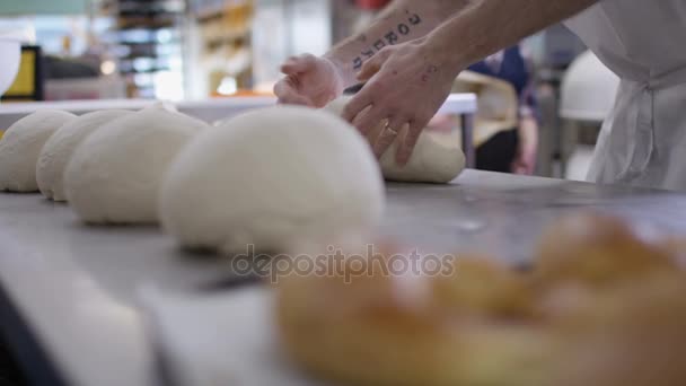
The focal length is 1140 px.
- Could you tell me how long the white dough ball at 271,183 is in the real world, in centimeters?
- 19.9 centimeters
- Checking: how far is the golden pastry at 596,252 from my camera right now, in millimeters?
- 838 millimeters
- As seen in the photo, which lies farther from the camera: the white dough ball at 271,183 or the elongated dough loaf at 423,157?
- the elongated dough loaf
